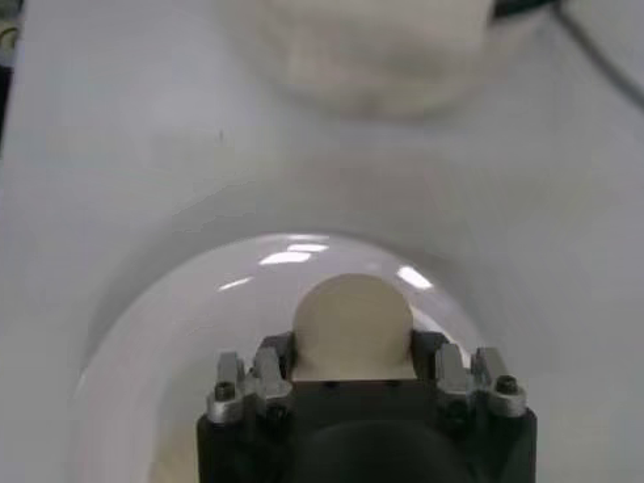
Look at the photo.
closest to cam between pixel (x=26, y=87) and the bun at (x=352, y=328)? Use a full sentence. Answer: In this photo, of pixel (x=26, y=87) and the bun at (x=352, y=328), the one closer to the camera is the bun at (x=352, y=328).
